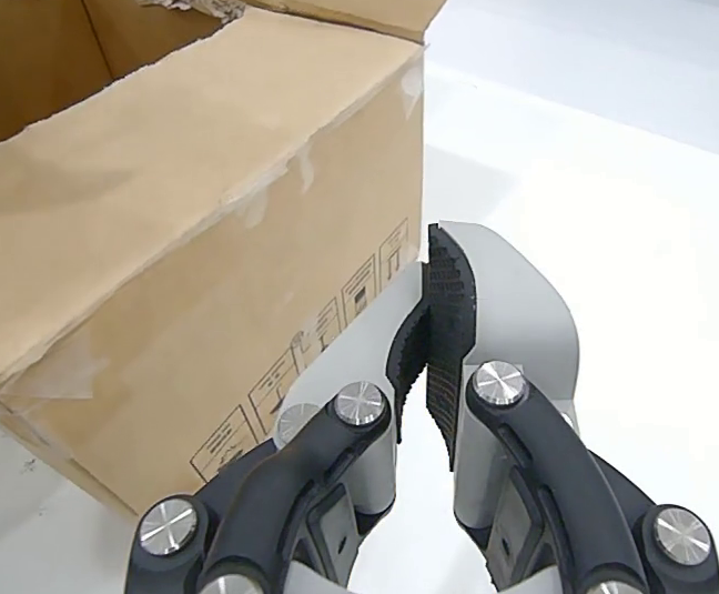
Between the point at (6, 455) and the point at (4, 164), which is further from where the shot was taken? the point at (6, 455)
Between the point at (660, 21) and the point at (166, 123), which is further from where the shot was taken? the point at (660, 21)
Between the point at (512, 378) and the point at (60, 267), which is further from where the shot was taken? the point at (60, 267)
Could you estimate how far the point at (189, 212) is from the camera? 20.2 centimeters
